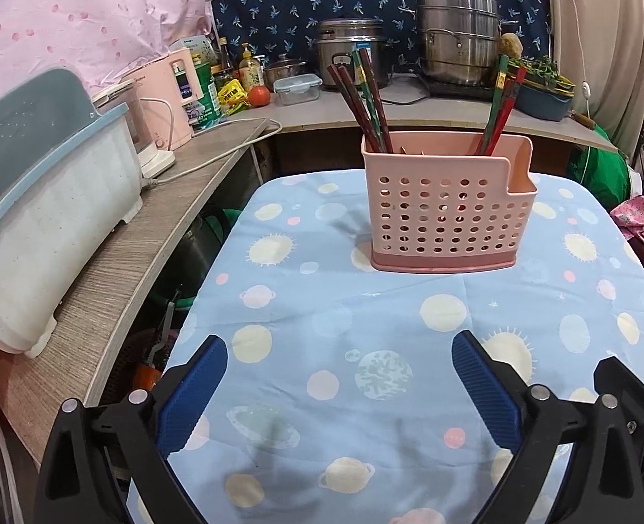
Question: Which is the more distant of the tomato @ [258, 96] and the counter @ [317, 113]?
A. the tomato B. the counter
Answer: A

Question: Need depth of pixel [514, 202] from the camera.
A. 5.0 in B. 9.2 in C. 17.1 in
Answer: B

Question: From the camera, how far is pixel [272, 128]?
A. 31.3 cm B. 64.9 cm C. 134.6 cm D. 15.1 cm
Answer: B

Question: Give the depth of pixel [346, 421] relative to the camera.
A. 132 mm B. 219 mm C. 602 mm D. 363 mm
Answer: B

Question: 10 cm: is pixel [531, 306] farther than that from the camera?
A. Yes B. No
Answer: A

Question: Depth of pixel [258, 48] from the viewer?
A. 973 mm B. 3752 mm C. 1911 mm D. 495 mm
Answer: A

